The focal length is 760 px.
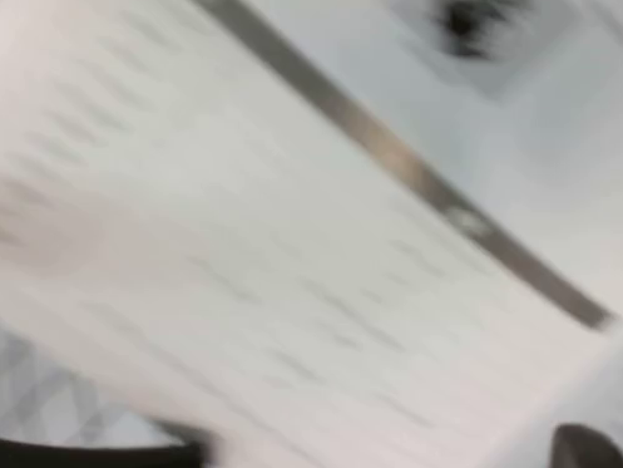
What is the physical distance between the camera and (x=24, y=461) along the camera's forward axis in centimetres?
20.4

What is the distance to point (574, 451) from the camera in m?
0.102

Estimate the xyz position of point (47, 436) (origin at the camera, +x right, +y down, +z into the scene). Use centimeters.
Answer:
(-15.1, 11.6, 43.5)

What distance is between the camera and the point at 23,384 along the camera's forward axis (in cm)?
46.7

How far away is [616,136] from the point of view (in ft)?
0.789

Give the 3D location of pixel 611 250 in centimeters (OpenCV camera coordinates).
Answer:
(9.4, 0.5, 23.9)

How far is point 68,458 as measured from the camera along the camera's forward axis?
0.685 feet

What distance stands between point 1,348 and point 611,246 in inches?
15.70

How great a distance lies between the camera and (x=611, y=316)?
0.787ft

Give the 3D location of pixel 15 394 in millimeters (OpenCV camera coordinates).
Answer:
(-181, 99, 469)

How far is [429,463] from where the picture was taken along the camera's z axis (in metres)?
0.254

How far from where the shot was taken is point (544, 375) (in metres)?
0.247

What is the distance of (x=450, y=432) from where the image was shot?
0.823 ft

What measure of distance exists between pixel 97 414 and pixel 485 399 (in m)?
0.243
